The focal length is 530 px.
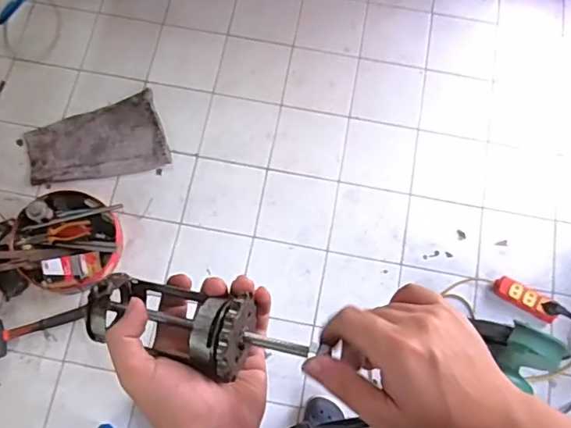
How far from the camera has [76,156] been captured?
1442mm

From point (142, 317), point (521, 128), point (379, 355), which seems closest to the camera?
point (379, 355)

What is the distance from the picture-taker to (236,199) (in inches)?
56.35

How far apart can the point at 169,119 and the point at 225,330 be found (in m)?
1.228

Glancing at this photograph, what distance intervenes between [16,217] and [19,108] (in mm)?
355

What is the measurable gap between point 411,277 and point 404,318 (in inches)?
43.58

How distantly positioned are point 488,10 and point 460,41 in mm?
139

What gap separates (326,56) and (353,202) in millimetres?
451

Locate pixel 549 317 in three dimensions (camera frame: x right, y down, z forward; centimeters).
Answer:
(65.2, 25.6, 132.8)

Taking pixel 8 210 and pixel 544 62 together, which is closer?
pixel 8 210

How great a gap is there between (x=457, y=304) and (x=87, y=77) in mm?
1194

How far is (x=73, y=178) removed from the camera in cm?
142.3

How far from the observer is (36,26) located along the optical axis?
1.566 metres

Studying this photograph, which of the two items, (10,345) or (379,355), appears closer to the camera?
(379,355)

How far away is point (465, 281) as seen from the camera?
1387 millimetres

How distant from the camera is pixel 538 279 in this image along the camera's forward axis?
1.381 m

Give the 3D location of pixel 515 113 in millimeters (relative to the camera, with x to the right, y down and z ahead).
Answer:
(651, -283, 1517)

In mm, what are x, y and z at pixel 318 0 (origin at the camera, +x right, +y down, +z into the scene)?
(99, -646, 1620)

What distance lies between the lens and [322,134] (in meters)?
1.487

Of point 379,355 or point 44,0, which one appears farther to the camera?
point 44,0

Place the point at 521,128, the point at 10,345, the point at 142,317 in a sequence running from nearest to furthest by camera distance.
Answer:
the point at 142,317 → the point at 10,345 → the point at 521,128

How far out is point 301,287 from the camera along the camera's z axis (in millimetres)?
1371

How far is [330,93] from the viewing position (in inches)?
59.98
